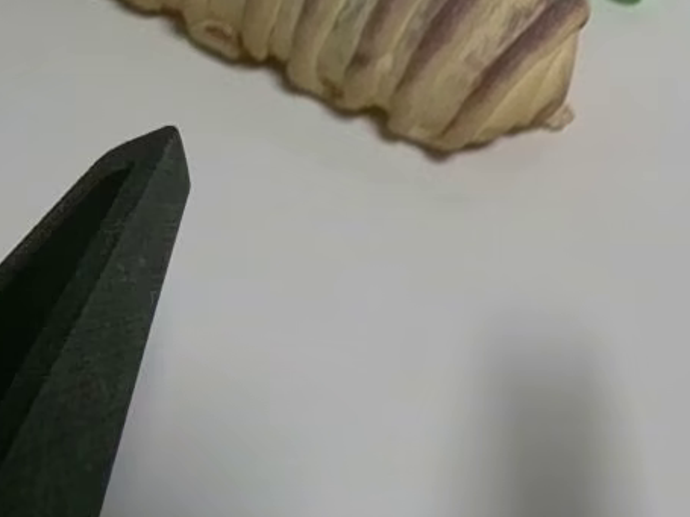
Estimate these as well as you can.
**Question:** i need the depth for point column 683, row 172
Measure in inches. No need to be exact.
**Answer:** 11 inches, roughly.

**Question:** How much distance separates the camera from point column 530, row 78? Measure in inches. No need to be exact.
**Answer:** Somewhere near 10 inches.

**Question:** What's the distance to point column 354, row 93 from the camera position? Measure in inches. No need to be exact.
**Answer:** Roughly 10 inches.

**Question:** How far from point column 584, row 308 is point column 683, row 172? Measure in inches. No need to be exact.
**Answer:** I'd say 2 inches.

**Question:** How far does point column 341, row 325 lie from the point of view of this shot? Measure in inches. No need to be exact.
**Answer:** It's roughly 9 inches from the lens.

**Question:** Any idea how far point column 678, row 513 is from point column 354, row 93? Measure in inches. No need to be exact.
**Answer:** My estimate is 5 inches.

